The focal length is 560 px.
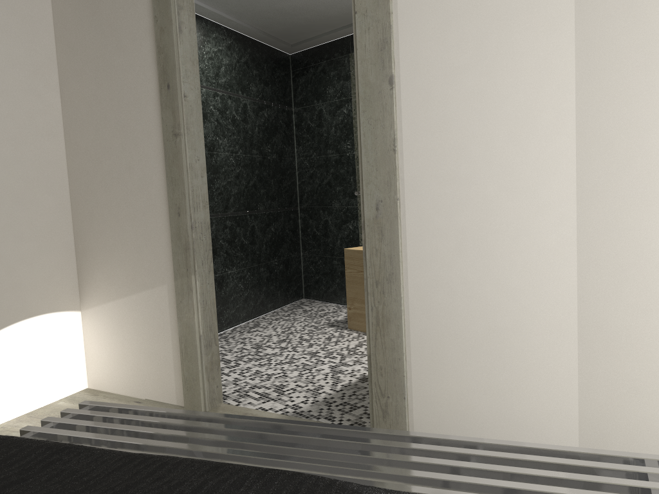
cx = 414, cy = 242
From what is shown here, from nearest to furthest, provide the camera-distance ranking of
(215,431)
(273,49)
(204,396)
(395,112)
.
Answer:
(215,431) < (395,112) < (204,396) < (273,49)

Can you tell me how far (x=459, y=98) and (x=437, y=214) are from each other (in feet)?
1.67

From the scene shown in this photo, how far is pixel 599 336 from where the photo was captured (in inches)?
91.9

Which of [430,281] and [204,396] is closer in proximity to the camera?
[430,281]

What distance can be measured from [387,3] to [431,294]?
1296mm

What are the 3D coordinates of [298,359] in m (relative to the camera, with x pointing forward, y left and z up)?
(4.20, 0.86, -0.87)

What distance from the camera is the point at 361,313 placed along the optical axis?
493cm

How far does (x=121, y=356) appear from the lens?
355 cm

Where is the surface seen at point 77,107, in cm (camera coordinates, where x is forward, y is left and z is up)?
(350, 209, 84)

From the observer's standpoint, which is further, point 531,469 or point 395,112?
point 395,112

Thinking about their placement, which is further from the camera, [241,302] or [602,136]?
[241,302]

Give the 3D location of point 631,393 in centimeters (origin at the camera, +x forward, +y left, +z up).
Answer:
(230, -89, -62)

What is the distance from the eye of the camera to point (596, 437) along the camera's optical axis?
2.38m

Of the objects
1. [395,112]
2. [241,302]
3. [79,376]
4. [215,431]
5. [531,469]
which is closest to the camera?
[531,469]

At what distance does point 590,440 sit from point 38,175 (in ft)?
11.3

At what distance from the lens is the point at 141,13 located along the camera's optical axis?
316 cm

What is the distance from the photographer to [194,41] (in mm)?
3168

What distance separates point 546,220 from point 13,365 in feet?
10.2

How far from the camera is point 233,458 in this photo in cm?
149

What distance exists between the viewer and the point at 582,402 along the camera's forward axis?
2393 millimetres

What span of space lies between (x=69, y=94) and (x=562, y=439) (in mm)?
3486

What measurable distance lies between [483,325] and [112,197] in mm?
2436

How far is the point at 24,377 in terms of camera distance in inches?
131
